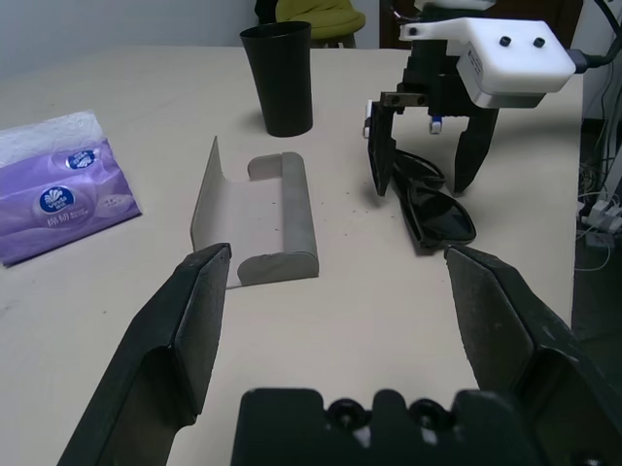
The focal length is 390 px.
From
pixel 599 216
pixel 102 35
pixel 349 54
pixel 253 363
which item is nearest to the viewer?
pixel 253 363

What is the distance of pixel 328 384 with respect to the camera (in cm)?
20.8

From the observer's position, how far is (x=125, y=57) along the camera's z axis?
3.238 feet

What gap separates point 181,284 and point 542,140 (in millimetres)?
419

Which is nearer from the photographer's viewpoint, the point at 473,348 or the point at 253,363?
the point at 473,348

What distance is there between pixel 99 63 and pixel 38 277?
872 mm

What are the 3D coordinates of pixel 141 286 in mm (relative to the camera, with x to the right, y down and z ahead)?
(-128, 39, 287)

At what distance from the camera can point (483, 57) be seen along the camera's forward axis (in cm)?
19.4

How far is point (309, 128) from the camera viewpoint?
47.8 cm

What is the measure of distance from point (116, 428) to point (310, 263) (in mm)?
207

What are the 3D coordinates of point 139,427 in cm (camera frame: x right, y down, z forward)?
(-3.2, 3.6, 7.1)

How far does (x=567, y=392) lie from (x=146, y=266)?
0.971ft

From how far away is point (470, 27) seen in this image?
0.677 feet

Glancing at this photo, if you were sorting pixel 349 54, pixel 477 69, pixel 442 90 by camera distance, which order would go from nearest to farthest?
1. pixel 477 69
2. pixel 442 90
3. pixel 349 54

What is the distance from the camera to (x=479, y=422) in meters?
0.057

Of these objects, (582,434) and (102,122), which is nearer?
(582,434)

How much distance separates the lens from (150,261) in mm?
310

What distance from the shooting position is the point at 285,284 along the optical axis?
0.272 metres

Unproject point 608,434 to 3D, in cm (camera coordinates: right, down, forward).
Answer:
(5.0, 3.3, 6.3)

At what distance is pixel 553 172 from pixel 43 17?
170.7 cm

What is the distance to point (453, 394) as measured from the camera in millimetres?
195

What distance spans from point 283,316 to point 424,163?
0.229 m

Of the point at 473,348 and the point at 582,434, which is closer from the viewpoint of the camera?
the point at 582,434
